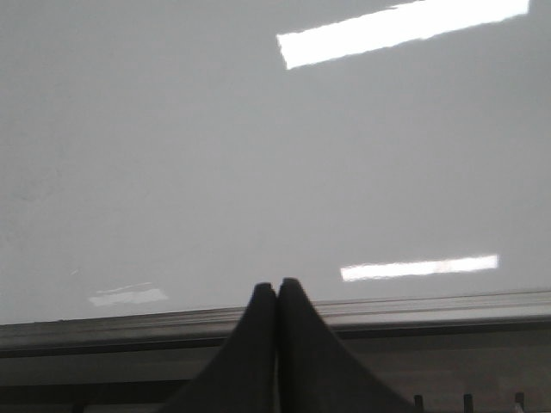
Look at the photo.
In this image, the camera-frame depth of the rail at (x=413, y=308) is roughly 296 mm.
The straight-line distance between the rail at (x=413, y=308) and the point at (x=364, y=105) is 157 mm.
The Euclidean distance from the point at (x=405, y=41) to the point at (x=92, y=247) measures 312 mm.
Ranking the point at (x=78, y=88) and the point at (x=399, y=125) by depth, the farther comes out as the point at (x=78, y=88).
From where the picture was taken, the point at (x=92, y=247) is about 369 mm away.
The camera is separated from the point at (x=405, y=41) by 333 mm.
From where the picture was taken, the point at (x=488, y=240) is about 293 mm away.
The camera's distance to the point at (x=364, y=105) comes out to 332 mm.
